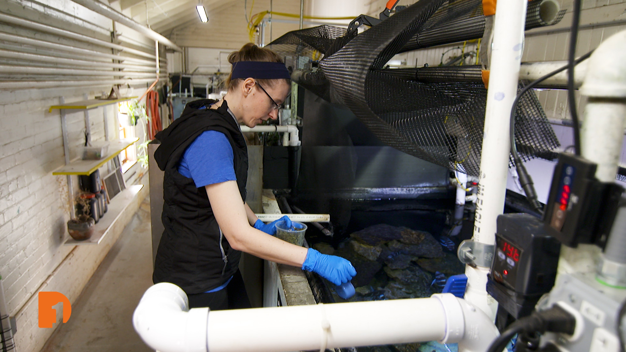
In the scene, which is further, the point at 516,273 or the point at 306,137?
the point at 306,137

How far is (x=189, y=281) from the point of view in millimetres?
1338

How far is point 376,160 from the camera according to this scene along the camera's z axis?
13.2 ft

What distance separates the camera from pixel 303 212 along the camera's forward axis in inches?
137

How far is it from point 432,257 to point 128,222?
158 inches

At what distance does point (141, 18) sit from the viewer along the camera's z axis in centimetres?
589

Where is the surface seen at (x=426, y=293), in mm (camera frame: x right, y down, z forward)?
(800, 833, 2529)

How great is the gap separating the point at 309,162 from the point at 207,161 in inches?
102

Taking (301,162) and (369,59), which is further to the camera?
(301,162)

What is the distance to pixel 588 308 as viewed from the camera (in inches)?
20.2

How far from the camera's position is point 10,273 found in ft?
7.44

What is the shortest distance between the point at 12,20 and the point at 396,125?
2.45m

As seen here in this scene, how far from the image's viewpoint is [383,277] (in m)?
2.74

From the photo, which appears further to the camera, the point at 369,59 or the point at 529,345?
the point at 369,59

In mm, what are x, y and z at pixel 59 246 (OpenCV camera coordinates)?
(-2124, 593, 2996)

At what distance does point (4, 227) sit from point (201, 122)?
6.31 feet

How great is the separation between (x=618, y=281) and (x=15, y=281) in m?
3.04

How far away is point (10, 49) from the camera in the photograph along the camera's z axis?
2.25 meters

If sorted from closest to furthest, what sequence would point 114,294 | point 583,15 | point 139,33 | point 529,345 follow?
point 529,345, point 583,15, point 114,294, point 139,33

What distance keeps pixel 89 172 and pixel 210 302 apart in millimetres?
2178

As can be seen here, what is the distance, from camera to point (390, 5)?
1.40 m

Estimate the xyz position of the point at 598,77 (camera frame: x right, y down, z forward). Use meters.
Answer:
(0.42, -0.15, 0.53)

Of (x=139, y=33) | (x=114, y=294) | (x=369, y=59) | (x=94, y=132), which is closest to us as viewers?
(x=369, y=59)
